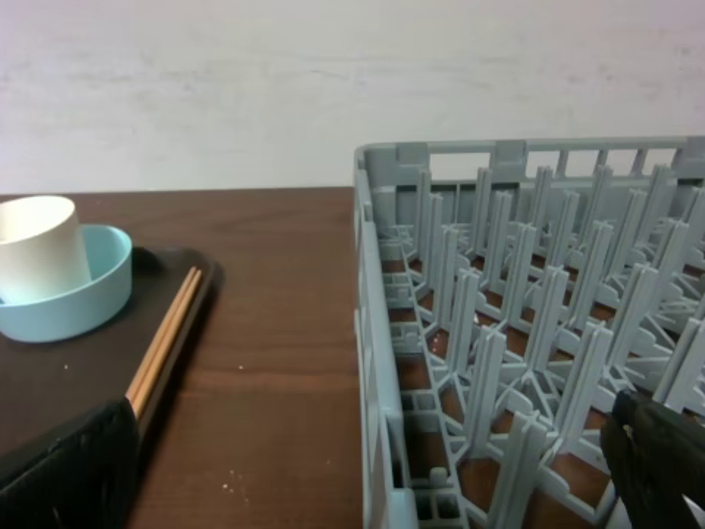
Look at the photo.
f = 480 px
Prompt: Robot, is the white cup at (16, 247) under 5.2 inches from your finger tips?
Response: No

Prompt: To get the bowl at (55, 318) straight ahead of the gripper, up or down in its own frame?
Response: Down

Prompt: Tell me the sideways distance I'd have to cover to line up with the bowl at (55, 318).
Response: Left 8.9 inches

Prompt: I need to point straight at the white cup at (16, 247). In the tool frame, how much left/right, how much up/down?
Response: Left 9.2 inches / down 2.0 inches

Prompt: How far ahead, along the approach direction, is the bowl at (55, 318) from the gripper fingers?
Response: 8.8 inches

